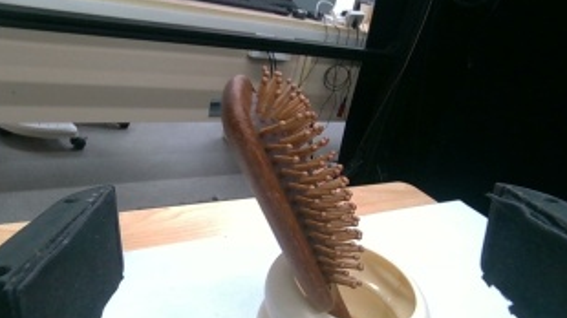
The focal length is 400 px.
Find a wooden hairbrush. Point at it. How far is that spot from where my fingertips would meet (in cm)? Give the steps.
Where the fingertips would meet: at (292, 203), depth ≈ 11.4 cm
Wooden hairbrush: at (273, 128), depth ≈ 16.9 cm
Ahead = object depth - fingertip depth = 16.9 - 11.4 = 5.5 cm
Right of the fingertips ≈ -0.3 cm
Down from the fingertips ≈ -2.8 cm
Distance = √(ahead² + right² + down²) = √(5.5² + (-0.3)² + (-2.8)²) = 6.2 cm
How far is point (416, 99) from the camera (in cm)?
141.8
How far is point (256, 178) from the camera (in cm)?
17.1
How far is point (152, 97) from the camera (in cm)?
139.6
